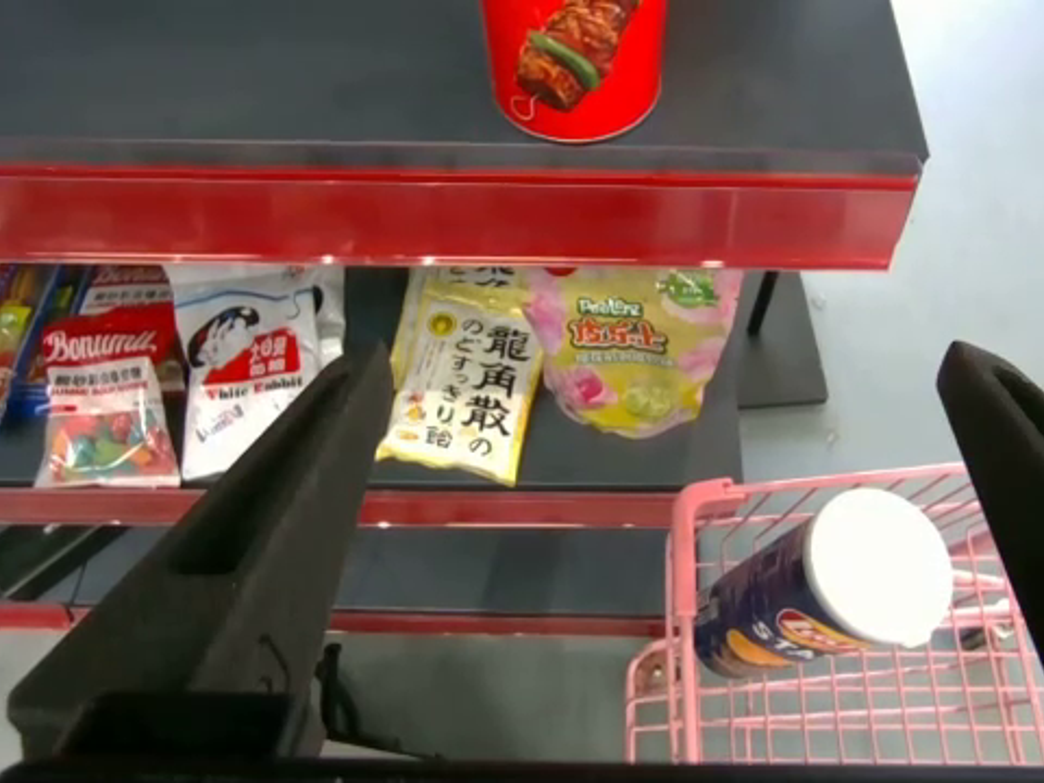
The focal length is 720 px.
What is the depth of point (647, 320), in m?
0.54
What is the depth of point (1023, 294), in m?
1.35
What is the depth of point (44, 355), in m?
0.67
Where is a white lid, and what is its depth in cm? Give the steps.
Location: (877, 555)
Endpoints: (878, 490), (878, 642)
Apparent span = 642 - 490 = 152 px
True span: about 6.5 cm
Distance = focal length * true span / apparent span = 720 * 6.5 / 152 = 30.8 cm
